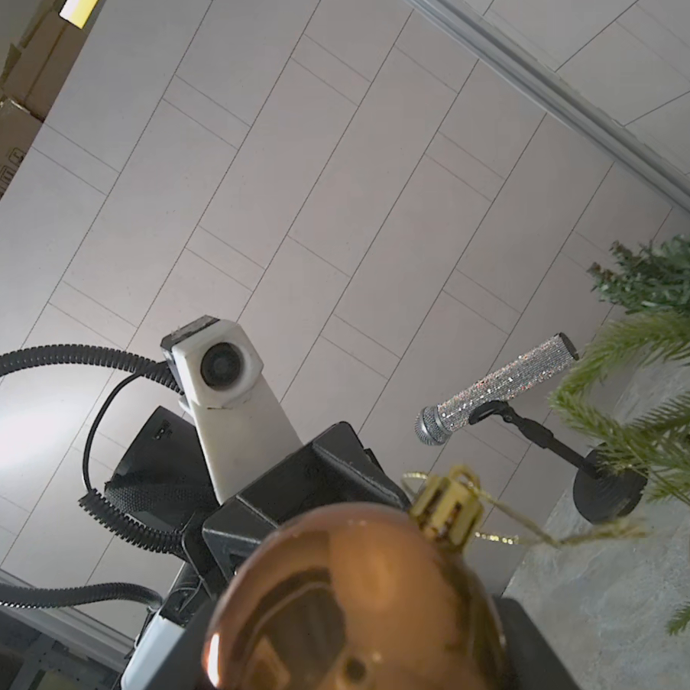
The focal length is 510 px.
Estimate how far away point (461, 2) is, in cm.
73.4
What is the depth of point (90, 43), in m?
0.737
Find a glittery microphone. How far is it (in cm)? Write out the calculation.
Location: (449, 416)
Edges: (418, 435), (573, 346)
Size in pixels = √((573 - 418)² + (435 - 346)²) = 179 px
Physical size ≈ 22.7 cm
Distance = focal length · physical size / size in pixels = 510 · 22.7 / 179 = 64.7 cm
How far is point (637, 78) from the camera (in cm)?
66.8
